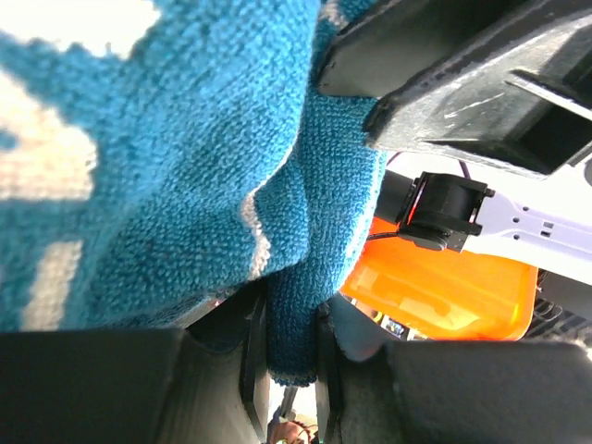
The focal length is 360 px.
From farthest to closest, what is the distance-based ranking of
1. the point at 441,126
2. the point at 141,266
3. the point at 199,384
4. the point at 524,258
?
the point at 524,258, the point at 441,126, the point at 141,266, the point at 199,384

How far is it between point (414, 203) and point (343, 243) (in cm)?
34.9

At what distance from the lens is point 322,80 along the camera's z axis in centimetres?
9.9

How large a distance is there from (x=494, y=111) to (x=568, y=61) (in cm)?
2.2

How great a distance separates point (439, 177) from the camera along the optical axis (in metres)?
0.42

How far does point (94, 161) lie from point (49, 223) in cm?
1.4

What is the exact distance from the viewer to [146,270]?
0.08 m

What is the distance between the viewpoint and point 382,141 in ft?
0.32

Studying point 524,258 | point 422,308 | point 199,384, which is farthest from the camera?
point 422,308

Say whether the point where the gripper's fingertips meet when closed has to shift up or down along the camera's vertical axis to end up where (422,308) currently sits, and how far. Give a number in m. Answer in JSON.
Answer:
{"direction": "down", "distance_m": 0.165}

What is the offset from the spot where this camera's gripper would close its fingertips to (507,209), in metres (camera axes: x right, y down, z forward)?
(0.226, -0.036, 0.232)

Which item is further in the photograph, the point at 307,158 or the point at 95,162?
the point at 307,158

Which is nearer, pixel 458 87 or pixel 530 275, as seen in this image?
pixel 458 87

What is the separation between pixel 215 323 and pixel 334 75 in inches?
2.80

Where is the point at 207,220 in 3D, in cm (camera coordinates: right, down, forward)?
(-2.1, -0.1, 8.5)

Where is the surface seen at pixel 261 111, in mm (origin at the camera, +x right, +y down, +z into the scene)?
(-8, -24, 77)

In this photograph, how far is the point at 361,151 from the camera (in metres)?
0.11

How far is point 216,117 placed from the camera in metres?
0.07

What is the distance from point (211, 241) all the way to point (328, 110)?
0.05m

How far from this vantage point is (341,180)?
0.11 meters

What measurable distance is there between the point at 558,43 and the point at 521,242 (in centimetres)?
33.2

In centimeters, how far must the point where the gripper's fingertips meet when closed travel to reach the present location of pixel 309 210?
4.9

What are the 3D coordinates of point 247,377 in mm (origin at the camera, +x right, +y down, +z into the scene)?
(-10, 31, 74)

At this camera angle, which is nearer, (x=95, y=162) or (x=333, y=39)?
(x=95, y=162)

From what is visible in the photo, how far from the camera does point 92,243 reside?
0.07 meters

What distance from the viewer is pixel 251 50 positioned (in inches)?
2.63

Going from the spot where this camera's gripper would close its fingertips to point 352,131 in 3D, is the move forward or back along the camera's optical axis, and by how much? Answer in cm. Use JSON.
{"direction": "back", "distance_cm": 4.4}
